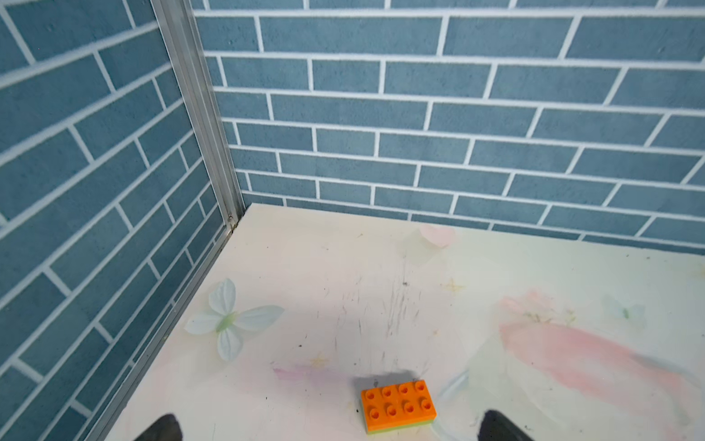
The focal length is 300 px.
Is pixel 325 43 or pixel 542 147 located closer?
pixel 325 43

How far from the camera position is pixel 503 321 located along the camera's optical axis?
371 mm

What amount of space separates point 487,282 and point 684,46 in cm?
28.5

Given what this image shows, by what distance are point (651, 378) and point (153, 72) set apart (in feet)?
2.091

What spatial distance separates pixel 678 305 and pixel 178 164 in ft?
2.181

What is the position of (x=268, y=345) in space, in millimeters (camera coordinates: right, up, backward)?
(-98, -136, -336)

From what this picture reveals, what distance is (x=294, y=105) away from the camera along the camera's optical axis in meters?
0.444

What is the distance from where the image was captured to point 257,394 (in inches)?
11.64

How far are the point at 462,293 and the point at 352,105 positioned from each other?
0.904 ft

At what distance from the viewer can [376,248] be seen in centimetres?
45.6

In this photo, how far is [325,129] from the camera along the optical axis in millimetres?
457

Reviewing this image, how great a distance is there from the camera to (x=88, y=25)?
0.938ft

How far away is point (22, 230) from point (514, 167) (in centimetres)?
54.3

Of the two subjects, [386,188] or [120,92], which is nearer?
[120,92]

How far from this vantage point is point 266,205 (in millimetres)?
529

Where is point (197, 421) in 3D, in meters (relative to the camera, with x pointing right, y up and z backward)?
(-0.153, -0.185, -0.274)

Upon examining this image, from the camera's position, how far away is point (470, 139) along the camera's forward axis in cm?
43.1

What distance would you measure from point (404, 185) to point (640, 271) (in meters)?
0.328

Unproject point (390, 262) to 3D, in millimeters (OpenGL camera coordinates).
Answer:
(52, -59, -436)

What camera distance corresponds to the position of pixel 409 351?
1.105 feet

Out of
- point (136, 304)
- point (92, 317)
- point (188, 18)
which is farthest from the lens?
point (188, 18)

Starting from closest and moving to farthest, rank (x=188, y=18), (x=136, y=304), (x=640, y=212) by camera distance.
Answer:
1. (x=136, y=304)
2. (x=188, y=18)
3. (x=640, y=212)

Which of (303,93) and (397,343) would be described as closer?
(397,343)
